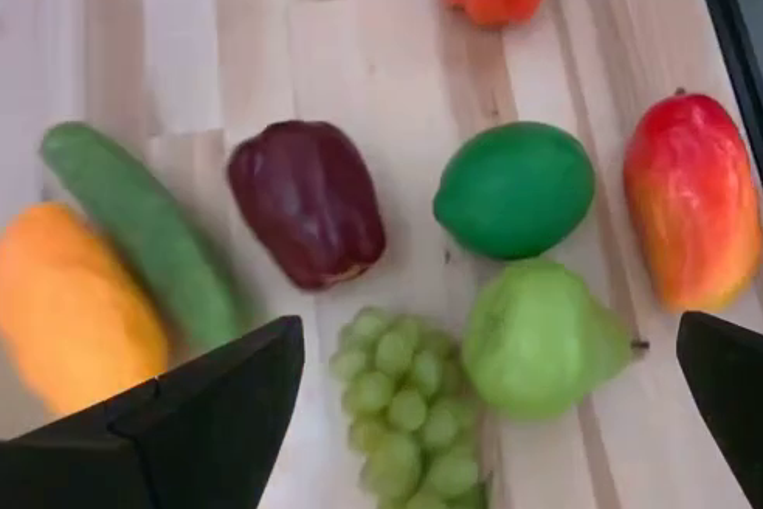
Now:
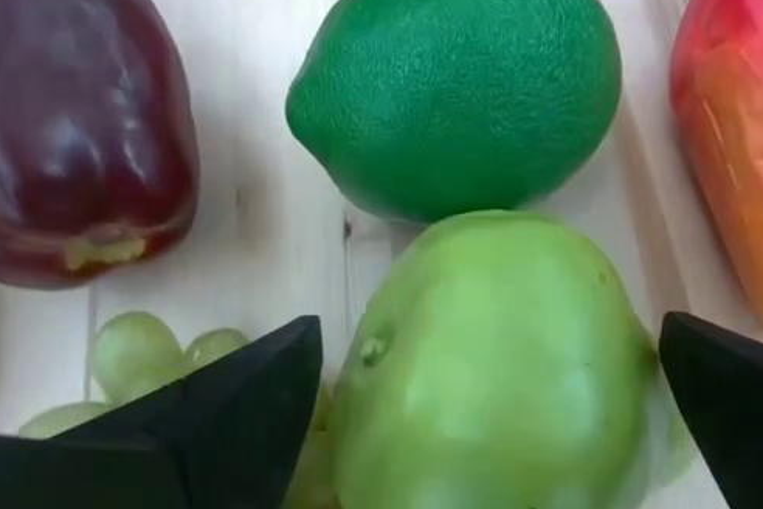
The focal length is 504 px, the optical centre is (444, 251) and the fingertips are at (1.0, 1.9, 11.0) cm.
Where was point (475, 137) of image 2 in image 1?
[525, 225]
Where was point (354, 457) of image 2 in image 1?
[483, 368]
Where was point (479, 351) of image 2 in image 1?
[535, 326]
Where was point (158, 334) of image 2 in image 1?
[384, 317]
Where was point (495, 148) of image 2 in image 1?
[535, 229]
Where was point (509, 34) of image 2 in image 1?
[541, 180]
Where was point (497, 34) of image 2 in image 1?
[535, 180]
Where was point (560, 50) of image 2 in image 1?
[565, 185]
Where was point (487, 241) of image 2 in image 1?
[537, 282]
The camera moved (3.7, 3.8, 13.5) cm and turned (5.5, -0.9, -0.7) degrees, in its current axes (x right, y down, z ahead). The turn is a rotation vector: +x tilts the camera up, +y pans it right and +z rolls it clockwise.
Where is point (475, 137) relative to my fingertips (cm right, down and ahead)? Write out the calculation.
In image 1: (525, 225)
Lens distortion: small
Corrected for the turn = (525, 225) rotated by (-5.5, 0.9, 0.7) degrees = (533, 274)
Shift in y = 274 - 137 = 137 px
Pixels from centre = 274 - 251 = 23 px
Depth = (focal length * move down - pixels from centre * move ahead) / shift = (504 * 3.8 - 23 * 13.5) / 137 = (1915.2 - 310.5) / 137 = 1604.7 / 137 = 11.7 cm
Right of the camera = (x - centre x) * depth / focal length = (475 - 444) * 11.7 / 504 = 0.7 cm
Down from the camera = (y - centre y) * depth / focal length = (137 - 251) * 11.7 / 504 = -2.6 cm
From the fingertips = (right, down, depth) - fingertips = (0.7, -2.6, 11.7) - (1.0, 1.9, 11.0) = (-0.3, -4.5, 0.7) cm
If I closed now, would that point be between the fingertips? no
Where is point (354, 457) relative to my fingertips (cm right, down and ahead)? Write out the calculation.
In image 1: (483, 368)
Lens distortion: small
Corrected for the turn = (483, 368) rotated by (-5.5, 0.9, 0.7) degrees = (490, 421)
Shift in x = 490 - 354 = 136 px
Pixels from centre = 490 - 444 = 46 px
Depth = (focal length * move right - pixels from centre * move ahead) / shift = (504 * 3.7 - 46 * 13.5) / 136 = (1864.8 - 621) / 136 = 1243.8 / 136 = 9.1 cm
Right of the camera = (x - centre x) * depth / focal length = (354 - 444) * 9.1 / 504 = -1.6 cm
Down from the camera = (y - centre y) * depth / focal length = (457 - 251) * 9.1 / 504 = 3.7 cm
From the fingertips = (right, down, depth) - fingertips = (-1.6, 3.7, 9.1) - (1.0, 1.9, 11.0) = (-2.6, 1.8, -1.9) cm
If I closed now, would that point be between the fingertips? maybe
